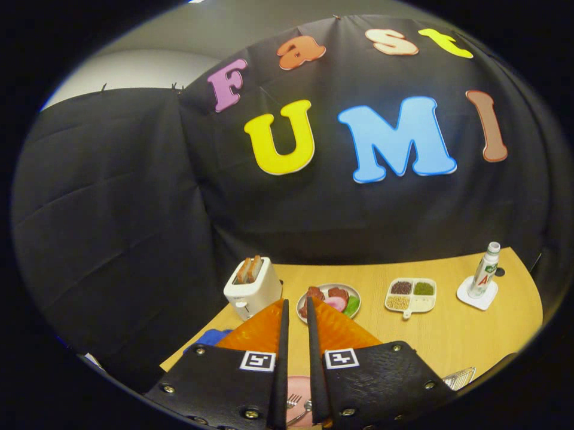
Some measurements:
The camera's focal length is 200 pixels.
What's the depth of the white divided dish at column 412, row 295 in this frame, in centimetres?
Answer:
45.8 cm
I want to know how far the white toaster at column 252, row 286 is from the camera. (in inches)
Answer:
20.2 in
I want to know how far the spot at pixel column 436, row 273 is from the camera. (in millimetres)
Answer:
519 mm
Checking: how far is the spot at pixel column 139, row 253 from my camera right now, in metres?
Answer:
0.692 m
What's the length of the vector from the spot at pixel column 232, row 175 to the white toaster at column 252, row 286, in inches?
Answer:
23.5 in
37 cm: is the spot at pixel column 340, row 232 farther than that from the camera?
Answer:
yep
